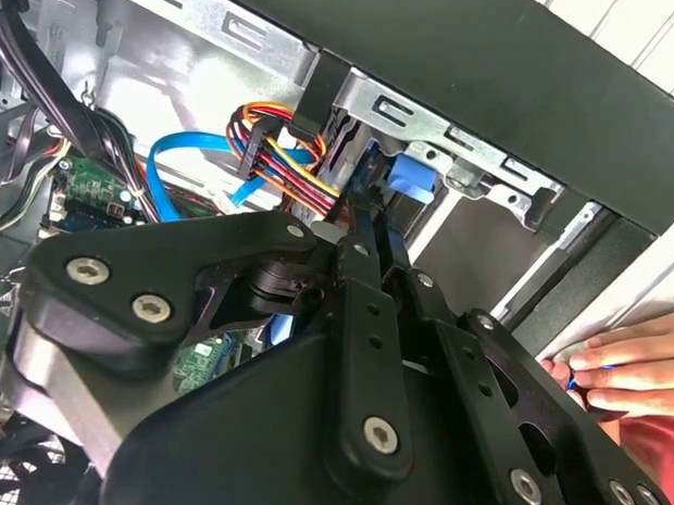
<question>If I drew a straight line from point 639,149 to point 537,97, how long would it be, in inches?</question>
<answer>roughly 1.5 inches</answer>
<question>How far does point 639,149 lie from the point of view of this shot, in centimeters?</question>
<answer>roughly 13.1 centimeters</answer>
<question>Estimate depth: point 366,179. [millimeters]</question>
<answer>roughly 158 millimeters</answer>
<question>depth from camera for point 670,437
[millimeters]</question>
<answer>roughly 565 millimeters</answer>
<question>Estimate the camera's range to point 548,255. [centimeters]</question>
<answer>roughly 15.9 centimeters</answer>
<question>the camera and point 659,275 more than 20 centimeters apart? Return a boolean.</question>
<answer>true</answer>
